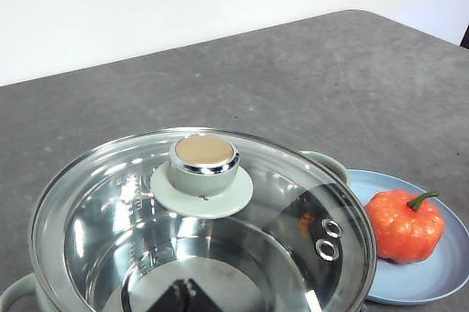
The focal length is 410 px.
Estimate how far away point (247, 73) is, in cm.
78.2
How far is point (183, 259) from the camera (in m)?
0.376
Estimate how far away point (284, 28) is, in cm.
95.0
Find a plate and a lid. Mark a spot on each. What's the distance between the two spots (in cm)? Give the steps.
Plate: pixel (421, 282), depth ~ 42.8 cm
Lid: pixel (285, 264), depth ~ 34.3 cm
Offset in the image plane ~ 16.2 cm
Depth offset = 42.8 - 34.3 = 8.5 cm
Straight-line distance = sqrt(offset in the image plane**2 + depth offset**2) = sqrt(16.2**2 + 8.5**2) = 18.3 cm
